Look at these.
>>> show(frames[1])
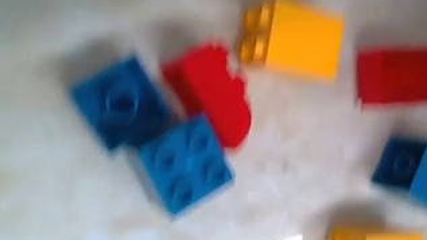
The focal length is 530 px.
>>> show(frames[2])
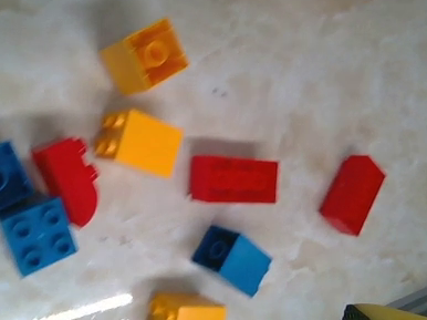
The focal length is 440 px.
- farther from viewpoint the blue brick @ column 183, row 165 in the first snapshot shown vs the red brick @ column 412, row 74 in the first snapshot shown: The red brick
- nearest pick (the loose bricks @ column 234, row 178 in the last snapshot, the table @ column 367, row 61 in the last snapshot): The loose bricks
